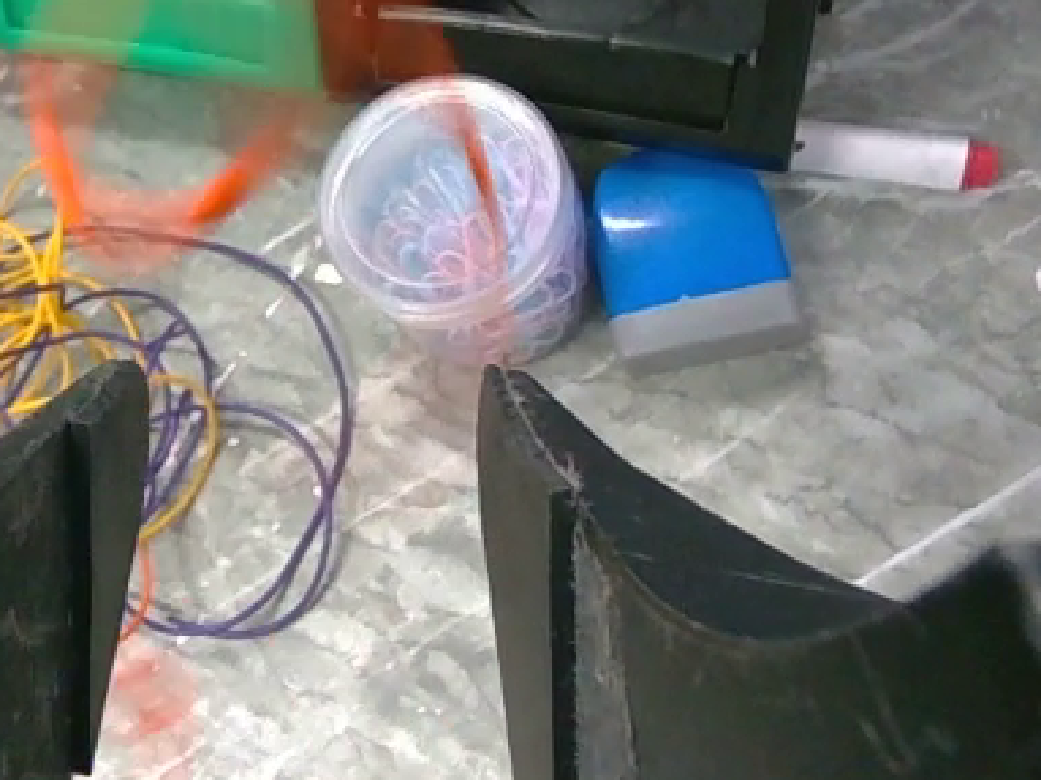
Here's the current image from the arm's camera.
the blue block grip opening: 4.2 centimetres
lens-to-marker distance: 28.1 centimetres
